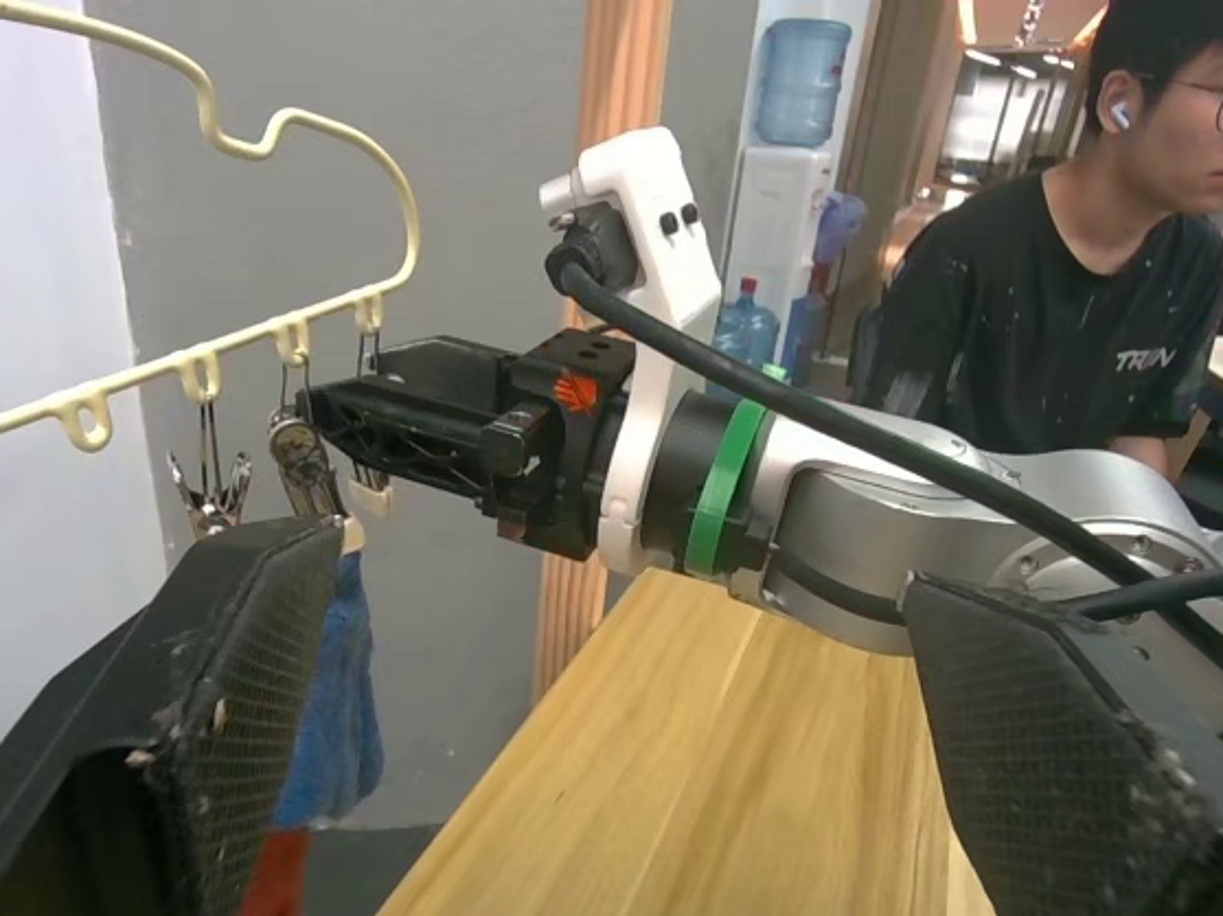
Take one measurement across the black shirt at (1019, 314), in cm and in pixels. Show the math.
Physical size ≈ 38.4 cm
Edges: (894, 281), (1206, 364)
Size in the image = sqrt((1206 - 894)^2 + (364 - 281)^2) = 323 px
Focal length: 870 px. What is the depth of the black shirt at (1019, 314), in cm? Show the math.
Depth = focal length * physical size / size in the image = 870 * 38.4 / 323 = 103.4 cm
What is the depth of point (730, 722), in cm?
49.8
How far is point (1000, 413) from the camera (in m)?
0.99
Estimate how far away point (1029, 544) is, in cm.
21.3
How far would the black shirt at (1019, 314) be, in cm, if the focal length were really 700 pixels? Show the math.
Depth = focal length * physical size / size in the image = 700 * 38.4 / 323 = 83.2 cm
